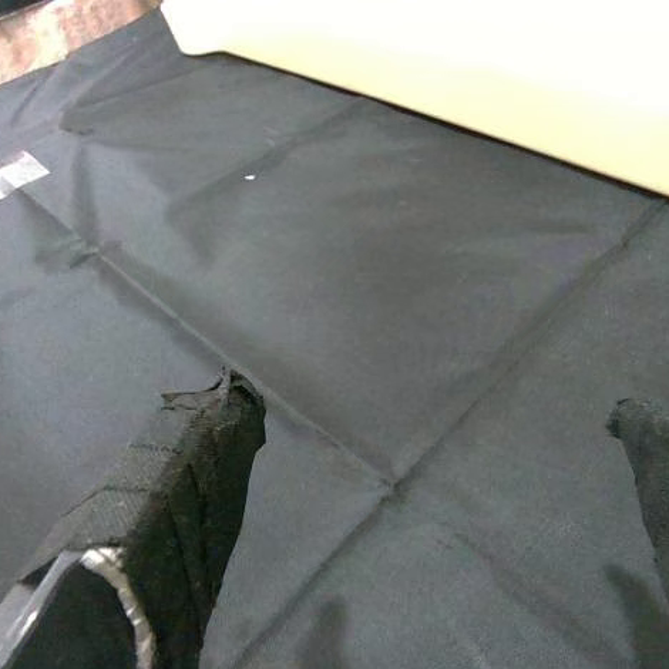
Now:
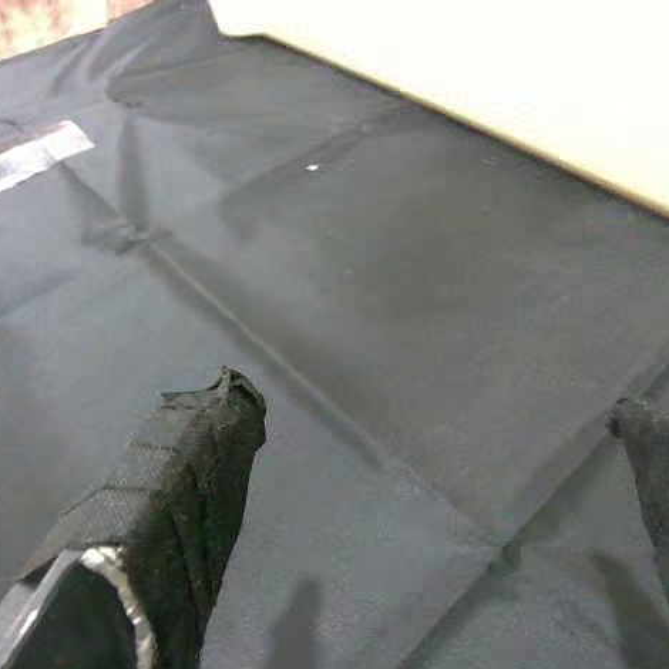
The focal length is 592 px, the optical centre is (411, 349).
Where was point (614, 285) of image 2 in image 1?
[530, 260]
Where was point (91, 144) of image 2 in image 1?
[46, 171]
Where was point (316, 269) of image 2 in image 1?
[257, 268]
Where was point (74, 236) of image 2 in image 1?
[30, 256]
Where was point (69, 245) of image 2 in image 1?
[26, 264]
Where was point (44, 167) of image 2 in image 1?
[3, 195]
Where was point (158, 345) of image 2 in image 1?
[110, 348]
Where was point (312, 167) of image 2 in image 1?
[254, 175]
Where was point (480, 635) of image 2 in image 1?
[399, 578]
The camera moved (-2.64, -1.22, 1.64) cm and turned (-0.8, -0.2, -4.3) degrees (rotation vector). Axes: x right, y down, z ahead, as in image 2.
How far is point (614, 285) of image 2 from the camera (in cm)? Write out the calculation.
Same point in image 1: (530, 260)
Lens distortion: small
Without the rotation = (530, 260) rotated by (0.8, 0.2, 4.3) degrees = (539, 261)
Disparity in x = 539 - 614 = -75 px
Pixels from centre = 539 - 411 = 128 px
Depth = (focal length · move right - pixels from centre · move ahead) / disparity = (592 · (-2.64) - 128 · 1.64) / (-75) = (-1562.88 - 209.92) / (-75) = -1772.8 / (-75) = 23.6 cm
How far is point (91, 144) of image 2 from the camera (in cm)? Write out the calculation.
Same point in image 1: (46, 171)
Lens distortion: small
Without the rotation = (46, 171) rotated by (0.8, 0.2, 4.3) degrees = (62, 135)
Disparity in x = 62 - 91 = -29 px
Pixels from centre = 62 - 411 = -349 px
Depth = (focal length · move right - pixels from centre · move ahead) / disparity = (592 · (-2.64) - (-349) · 1.64) / (-29) = (-1562.88 - (-572.36)) / (-29) = -990.52 / (-29) = 34.2 cm
